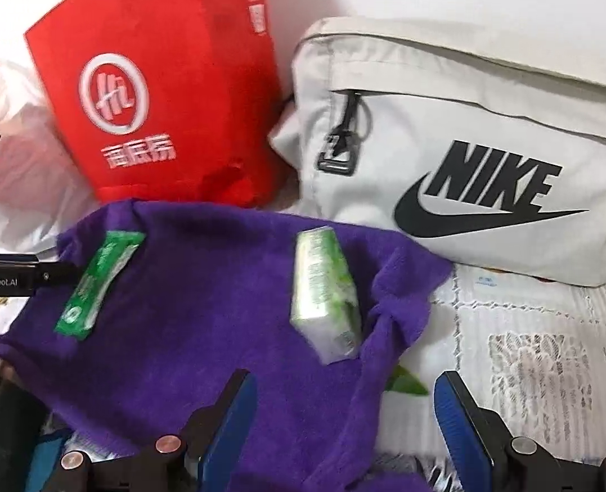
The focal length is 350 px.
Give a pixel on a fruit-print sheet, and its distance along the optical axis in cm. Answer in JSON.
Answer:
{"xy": [564, 355], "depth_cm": 18.3}

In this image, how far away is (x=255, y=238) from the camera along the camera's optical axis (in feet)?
0.960

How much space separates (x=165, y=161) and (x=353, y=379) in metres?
0.255

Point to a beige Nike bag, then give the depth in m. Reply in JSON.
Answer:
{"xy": [480, 153], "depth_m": 0.204}

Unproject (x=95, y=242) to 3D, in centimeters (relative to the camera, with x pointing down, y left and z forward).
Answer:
(-1.1, 23.0, 33.5)

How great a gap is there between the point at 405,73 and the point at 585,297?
8.99 inches

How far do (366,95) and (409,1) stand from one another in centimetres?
16.1

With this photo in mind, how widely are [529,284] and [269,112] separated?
11.16 inches

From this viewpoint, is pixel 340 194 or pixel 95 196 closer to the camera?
pixel 340 194

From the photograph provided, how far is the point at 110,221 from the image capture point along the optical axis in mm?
348

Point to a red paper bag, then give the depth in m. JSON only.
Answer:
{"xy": [159, 74], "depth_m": 0.244}

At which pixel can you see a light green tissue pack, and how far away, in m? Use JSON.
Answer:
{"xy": [325, 293], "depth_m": 0.188}

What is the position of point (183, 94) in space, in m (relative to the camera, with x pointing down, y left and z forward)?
(-0.126, 0.100, 0.255)

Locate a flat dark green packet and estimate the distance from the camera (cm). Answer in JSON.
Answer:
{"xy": [97, 285], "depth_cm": 30.0}

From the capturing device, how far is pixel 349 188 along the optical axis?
252 millimetres

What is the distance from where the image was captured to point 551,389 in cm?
17.0

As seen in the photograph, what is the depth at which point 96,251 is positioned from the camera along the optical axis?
0.333m

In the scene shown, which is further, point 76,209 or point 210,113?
point 76,209

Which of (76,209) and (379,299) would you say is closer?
(379,299)

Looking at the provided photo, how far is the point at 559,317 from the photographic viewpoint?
20.7 centimetres

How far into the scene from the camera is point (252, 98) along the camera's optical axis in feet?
0.960

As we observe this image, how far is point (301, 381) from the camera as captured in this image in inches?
8.16
